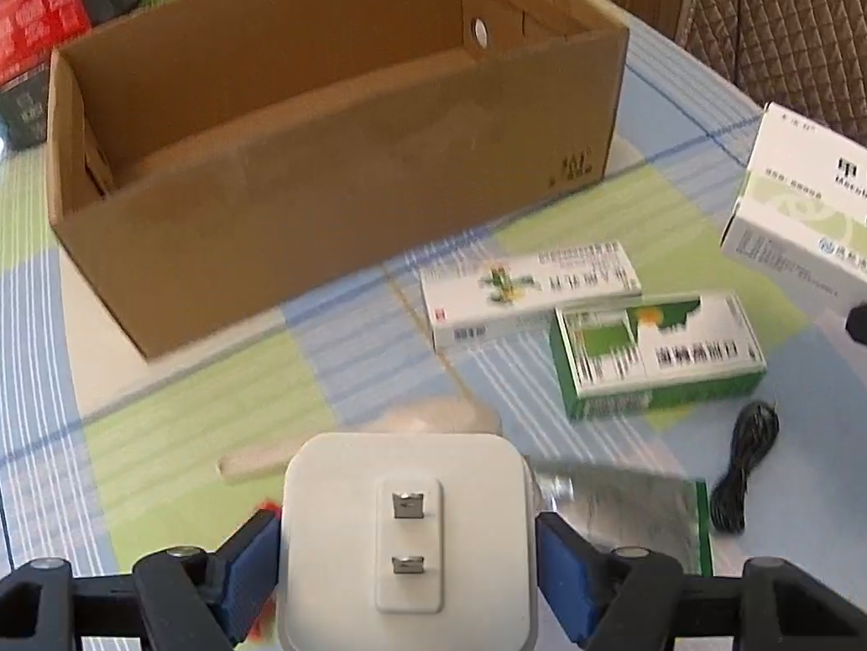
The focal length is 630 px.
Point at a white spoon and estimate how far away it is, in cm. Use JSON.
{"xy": [433, 415], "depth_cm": 32.0}
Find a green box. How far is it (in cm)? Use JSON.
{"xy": [629, 354], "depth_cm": 31.6}
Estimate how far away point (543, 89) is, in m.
0.326
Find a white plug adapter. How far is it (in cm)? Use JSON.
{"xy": [405, 578], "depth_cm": 13.0}
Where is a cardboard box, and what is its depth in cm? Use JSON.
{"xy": [368, 100], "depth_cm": 28.4}
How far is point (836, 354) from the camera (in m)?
0.338
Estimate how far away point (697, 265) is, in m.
0.382
